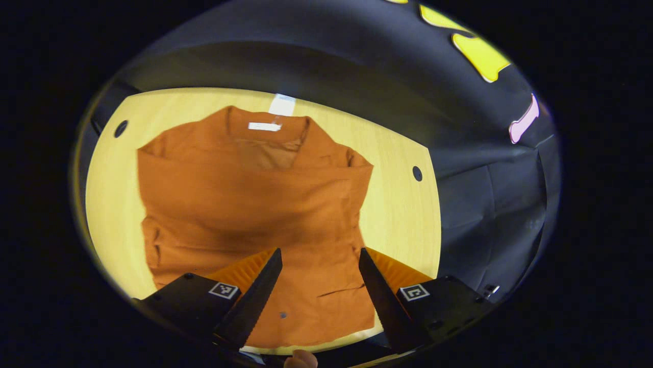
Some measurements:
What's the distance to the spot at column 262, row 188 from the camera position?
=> 23.7 cm
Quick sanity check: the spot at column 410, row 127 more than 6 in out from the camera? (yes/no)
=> yes
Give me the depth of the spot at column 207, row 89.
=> 21.3 cm
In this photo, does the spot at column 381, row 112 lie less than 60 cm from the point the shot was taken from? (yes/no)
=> yes
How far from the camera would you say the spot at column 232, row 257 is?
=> 19.6 cm
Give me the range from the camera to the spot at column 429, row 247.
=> 41.8 cm
